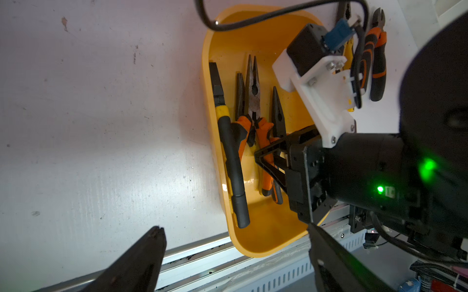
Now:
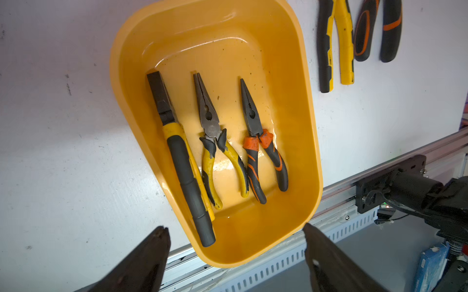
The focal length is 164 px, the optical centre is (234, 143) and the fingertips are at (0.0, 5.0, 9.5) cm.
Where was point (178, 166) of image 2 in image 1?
[225, 143]
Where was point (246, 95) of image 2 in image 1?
[276, 100]
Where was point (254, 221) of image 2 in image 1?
[268, 220]
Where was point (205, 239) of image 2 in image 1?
[240, 220]
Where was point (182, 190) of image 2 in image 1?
[226, 166]
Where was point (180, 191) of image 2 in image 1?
[224, 166]
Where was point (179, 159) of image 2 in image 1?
[226, 137]
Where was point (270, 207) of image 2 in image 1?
[282, 210]
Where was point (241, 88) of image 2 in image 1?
[273, 94]
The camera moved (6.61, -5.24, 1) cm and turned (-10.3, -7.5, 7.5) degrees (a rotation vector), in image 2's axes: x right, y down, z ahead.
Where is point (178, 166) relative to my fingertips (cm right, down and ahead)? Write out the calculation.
Same point in image 1: (225, 143)
Lens distortion: small
With the camera's turn undone = (225, 143) rotated by (10.3, 7.5, -7.5) degrees = (245, 113)
Parallax in x = 245 - 178 = 67 px
Pixels from centre = 245 - 234 = 11 px
Depth = (focal length · move right - pixels from centre · move ahead) / parallax = (164 · 6.61 - 11 · 1) / 67 = (1084.04 - 11) / 67 = 1073.04 / 67 = 16.0 cm
Right of the camera ≈ -5.4 cm
Down from the camera ≈ 2.1 cm
From the fingertips = (right, down, depth) - fingertips = (-5.4, 2.1, 16.0) - (0.0, 5.0, 9.5) = (-5.4, -2.9, 6.5) cm
If I closed now, would that point be between the fingertips? no
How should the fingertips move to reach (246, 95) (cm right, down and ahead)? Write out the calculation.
Same point in image 1: (276, 100)
Lens distortion: small
With the camera's turn undone = (276, 100) rotated by (10.3, 7.5, -7.5) degrees = (295, 56)
Parallax in x = 295 - 246 = 49 px
Pixels from centre = 295 - 234 = 61 px
Depth = (focal length · move right - pixels from centre · move ahead) / parallax = (164 · 6.61 - 61 · 1) / 49 = (1084.04 - 61) / 49 = 1023.04 / 49 = 20.9 cm
Right of the camera ≈ 1.5 cm
Down from the camera ≈ -5.8 cm
From the fingertips = (right, down, depth) - fingertips = (1.5, -5.8, 20.9) - (0.0, 5.0, 9.5) = (1.5, -10.8, 11.4) cm
If I closed now, would that point be between the fingertips? no
